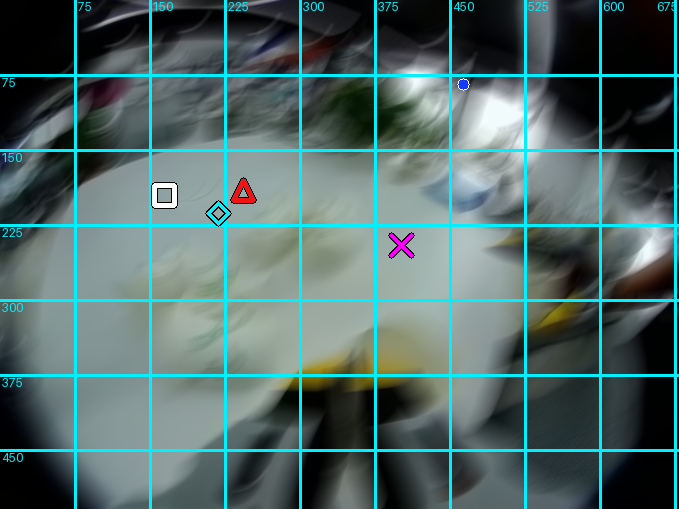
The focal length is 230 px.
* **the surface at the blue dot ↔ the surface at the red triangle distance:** 221.2cm
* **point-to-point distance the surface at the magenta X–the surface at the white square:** 52.2cm
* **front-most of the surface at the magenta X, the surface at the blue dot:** the surface at the magenta X
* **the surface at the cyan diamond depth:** 35.6cm
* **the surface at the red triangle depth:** 43.6cm
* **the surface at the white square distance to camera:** 37.5cm
